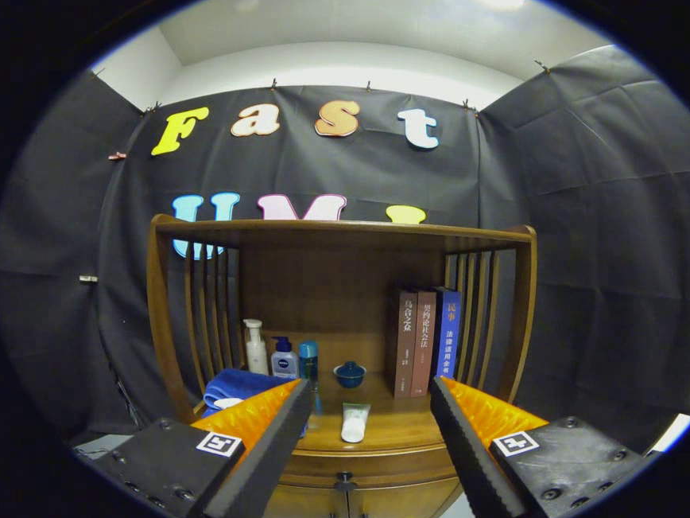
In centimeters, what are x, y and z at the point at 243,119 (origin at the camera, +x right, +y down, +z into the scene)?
(-50.7, -77.4, 102.0)

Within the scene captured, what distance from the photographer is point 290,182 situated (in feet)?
3.24

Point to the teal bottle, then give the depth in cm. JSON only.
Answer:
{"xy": [308, 362], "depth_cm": 49.7}

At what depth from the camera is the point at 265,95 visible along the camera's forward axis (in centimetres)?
105.7

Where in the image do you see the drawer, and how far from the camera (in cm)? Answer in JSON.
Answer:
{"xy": [371, 463], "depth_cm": 28.1}

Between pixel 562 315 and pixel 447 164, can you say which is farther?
pixel 447 164

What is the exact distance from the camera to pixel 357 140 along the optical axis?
40.73 inches

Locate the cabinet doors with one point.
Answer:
(358, 507)

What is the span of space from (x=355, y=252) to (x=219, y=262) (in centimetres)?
33.3

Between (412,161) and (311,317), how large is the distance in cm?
85.1

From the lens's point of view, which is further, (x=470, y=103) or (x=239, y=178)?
(x=470, y=103)

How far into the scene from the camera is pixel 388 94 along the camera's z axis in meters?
1.11

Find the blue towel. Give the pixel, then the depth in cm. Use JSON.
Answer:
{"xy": [236, 384], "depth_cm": 39.2}

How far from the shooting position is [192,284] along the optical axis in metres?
0.40

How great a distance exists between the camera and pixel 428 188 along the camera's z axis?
1.02 m

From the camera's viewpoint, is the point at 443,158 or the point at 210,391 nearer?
the point at 210,391

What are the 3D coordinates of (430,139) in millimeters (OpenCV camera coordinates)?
(382, -655, 1063)

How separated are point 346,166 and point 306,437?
3.368 ft

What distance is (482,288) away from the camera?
1.470 ft

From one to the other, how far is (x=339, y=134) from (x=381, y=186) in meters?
0.34

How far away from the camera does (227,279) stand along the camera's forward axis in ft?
1.79
